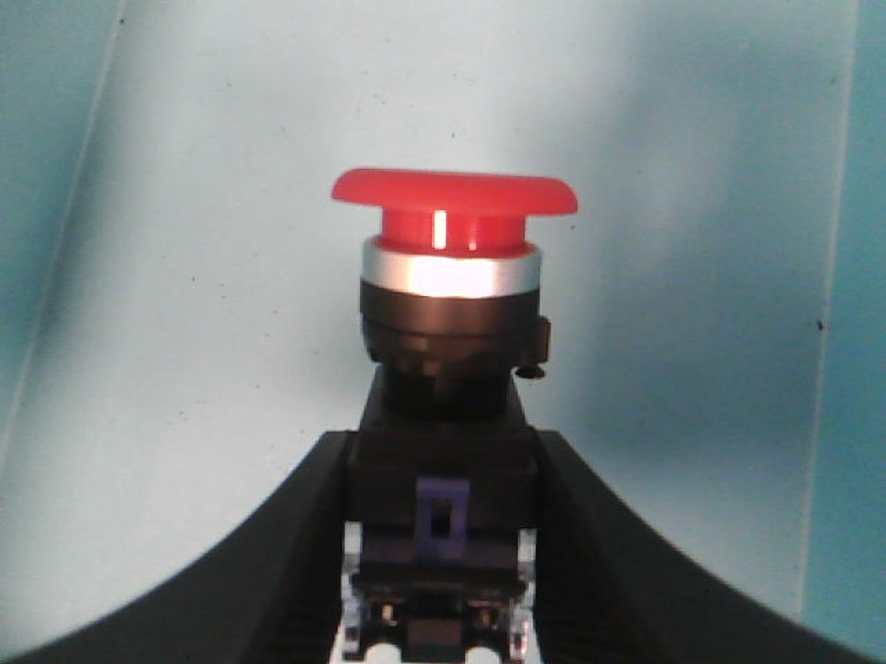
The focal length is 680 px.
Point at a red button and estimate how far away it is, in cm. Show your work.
Location: (438, 213)
Edge pixels: (451, 255), (456, 174)
Apparent span = √((456 - 451)² + (255 - 174)²) = 81 px
Physical span ≈ 1.1 cm
Distance from the camera = focal length · physical span / apparent span = 680 · 1.1 / 81 = 9.2 cm
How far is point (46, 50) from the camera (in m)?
0.195
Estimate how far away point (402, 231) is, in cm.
10.0
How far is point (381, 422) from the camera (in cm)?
10.2
